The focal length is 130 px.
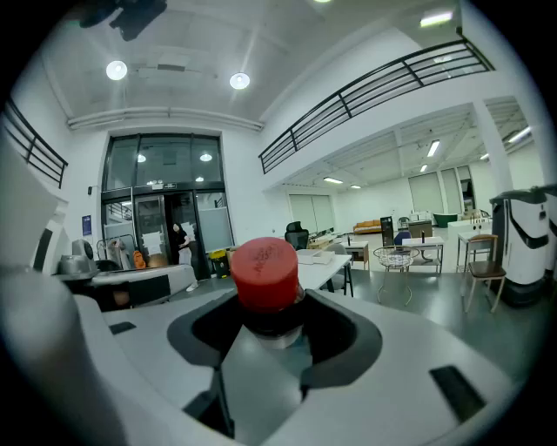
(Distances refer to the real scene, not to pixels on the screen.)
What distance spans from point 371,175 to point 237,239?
5.47 metres

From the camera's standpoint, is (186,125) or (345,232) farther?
(345,232)

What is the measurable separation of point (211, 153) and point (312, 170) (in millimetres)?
3112

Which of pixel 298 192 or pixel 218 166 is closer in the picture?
pixel 218 166

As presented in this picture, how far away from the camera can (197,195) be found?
3.24 metres

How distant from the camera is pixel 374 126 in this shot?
147.7 cm

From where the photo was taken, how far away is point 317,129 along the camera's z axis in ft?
7.96

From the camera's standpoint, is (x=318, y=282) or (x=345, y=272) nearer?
(x=318, y=282)

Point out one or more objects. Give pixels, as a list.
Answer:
- red cap [265,277]

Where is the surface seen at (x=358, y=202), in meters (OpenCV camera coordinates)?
(4.230, -1.218, 6.085)

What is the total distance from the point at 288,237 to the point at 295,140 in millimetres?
2442

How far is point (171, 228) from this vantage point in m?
2.77

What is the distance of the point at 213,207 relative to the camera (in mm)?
3491

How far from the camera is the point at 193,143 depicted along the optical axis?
3188mm

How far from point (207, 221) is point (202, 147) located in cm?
230.4

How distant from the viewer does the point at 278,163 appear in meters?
3.43

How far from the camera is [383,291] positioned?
1341 mm

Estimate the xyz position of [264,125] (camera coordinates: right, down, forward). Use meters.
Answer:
(-0.410, -3.477, 3.858)
